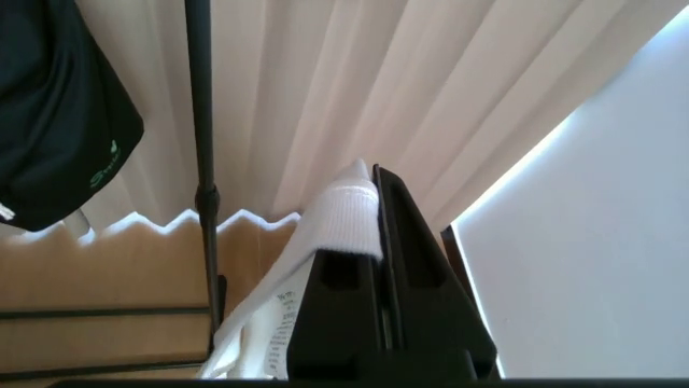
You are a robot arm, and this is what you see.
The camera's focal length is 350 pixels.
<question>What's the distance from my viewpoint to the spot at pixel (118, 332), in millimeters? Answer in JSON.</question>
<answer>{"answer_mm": 958}</answer>
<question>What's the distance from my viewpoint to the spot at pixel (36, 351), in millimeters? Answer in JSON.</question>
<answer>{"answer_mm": 887}</answer>
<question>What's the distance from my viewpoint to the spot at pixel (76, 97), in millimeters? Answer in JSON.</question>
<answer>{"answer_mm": 444}</answer>
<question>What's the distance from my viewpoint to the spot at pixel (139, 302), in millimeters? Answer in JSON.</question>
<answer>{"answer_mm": 1019}</answer>
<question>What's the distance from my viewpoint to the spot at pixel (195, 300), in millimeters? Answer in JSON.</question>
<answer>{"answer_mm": 1066}</answer>
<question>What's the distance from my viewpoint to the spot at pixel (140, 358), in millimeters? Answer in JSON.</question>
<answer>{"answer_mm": 937}</answer>
